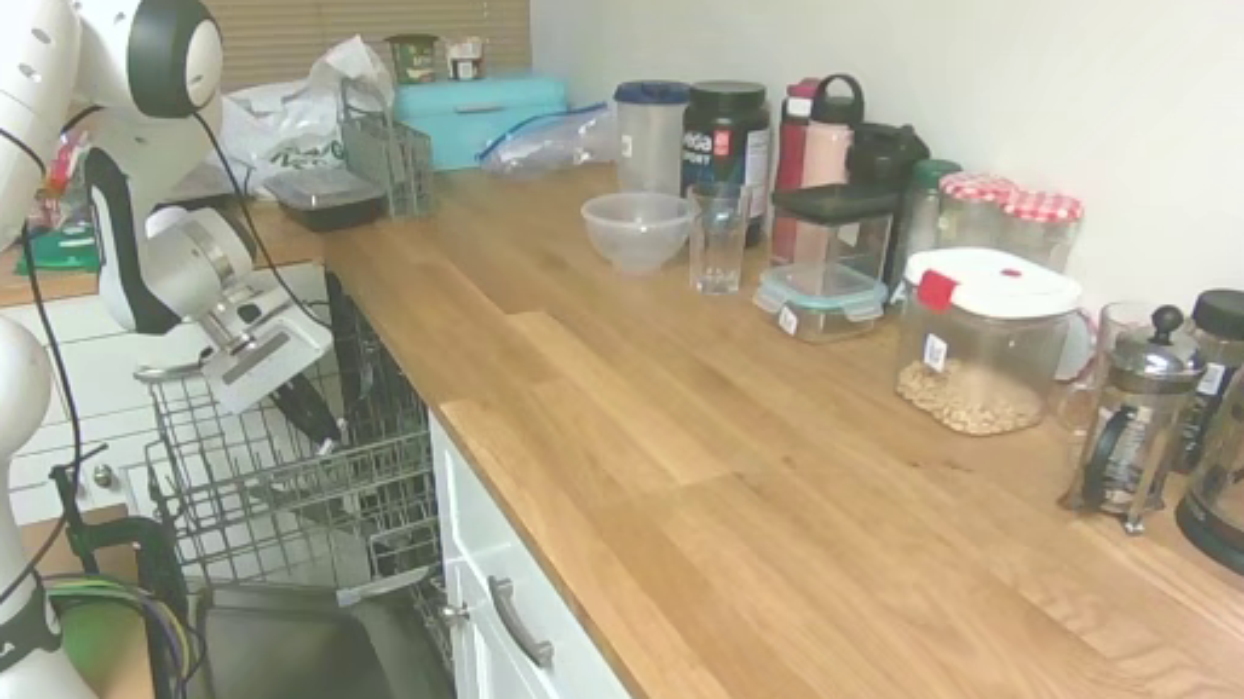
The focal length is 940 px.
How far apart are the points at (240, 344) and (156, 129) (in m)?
0.367
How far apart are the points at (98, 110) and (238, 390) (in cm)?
45.4
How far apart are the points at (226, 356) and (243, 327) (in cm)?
7.5
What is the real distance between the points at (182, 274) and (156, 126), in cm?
21.4
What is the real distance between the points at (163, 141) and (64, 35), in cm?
20.6
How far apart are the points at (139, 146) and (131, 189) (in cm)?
5.3
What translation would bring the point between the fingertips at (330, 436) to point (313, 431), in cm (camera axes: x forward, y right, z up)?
-1.1, -1.9, 0.7
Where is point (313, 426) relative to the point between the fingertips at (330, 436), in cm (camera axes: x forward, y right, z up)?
-1.1, -1.9, 1.3
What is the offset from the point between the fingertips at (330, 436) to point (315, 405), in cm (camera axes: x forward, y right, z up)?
-2.0, -1.4, 4.2
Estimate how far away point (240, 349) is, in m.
1.208
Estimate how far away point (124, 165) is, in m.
0.923
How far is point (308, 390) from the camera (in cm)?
125.1
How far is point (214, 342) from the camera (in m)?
1.201
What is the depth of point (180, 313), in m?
1.095
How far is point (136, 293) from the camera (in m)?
1.043
